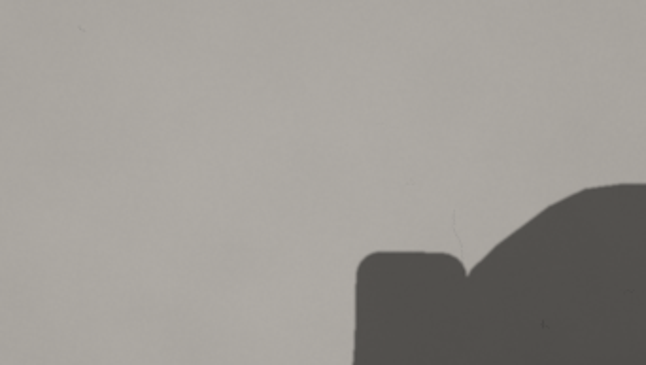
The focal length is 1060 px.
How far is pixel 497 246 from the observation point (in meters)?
0.195

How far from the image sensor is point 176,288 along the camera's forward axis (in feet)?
0.674

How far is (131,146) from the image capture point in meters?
0.203

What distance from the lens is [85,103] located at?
0.204m
